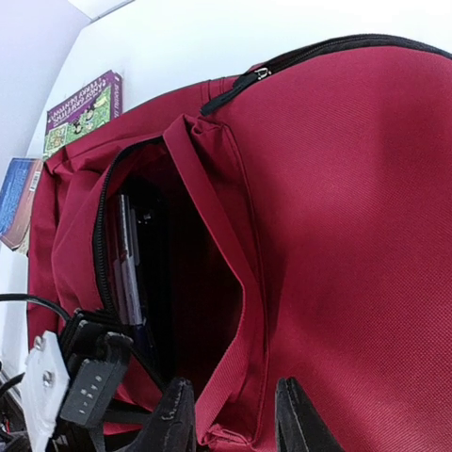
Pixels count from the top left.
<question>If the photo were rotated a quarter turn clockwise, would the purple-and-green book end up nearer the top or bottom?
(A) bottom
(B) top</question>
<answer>B</answer>
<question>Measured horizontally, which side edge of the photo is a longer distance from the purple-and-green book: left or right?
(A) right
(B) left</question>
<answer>A</answer>
